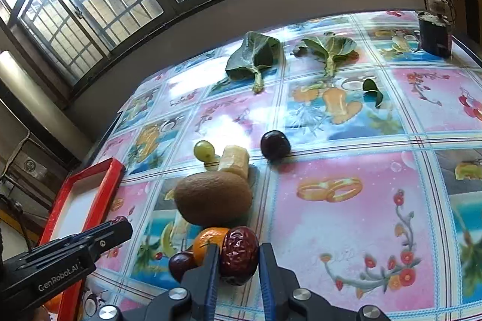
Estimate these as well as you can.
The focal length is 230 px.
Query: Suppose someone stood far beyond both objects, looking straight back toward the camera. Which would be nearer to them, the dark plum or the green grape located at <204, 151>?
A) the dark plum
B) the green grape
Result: B
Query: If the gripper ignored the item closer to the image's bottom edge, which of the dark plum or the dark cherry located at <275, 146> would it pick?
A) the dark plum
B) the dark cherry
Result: B
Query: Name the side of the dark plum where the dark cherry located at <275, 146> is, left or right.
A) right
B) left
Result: A
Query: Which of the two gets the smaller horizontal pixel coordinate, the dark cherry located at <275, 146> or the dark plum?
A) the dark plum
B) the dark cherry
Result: A
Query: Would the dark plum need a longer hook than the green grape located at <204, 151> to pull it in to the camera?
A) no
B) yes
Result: A
